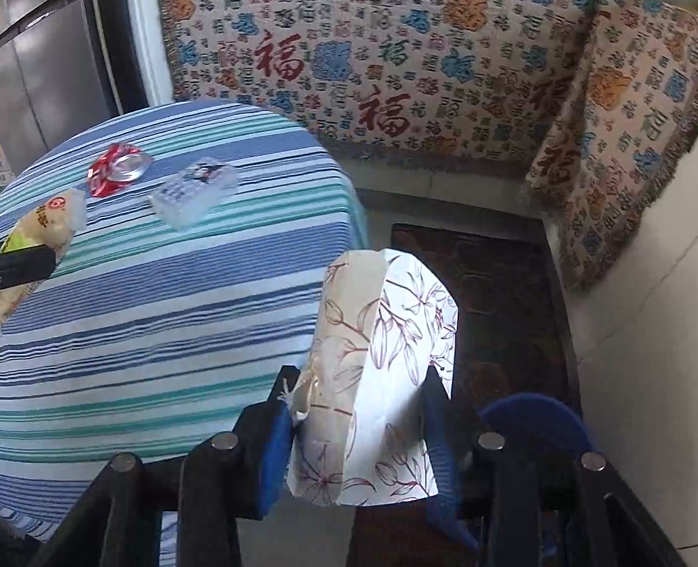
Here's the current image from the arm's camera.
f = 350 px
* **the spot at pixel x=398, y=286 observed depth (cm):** 11.4
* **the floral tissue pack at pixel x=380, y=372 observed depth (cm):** 10.2
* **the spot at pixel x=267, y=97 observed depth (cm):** 71.1
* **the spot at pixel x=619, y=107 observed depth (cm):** 41.7
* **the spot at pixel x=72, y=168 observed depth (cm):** 41.0
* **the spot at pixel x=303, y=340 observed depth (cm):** 26.2
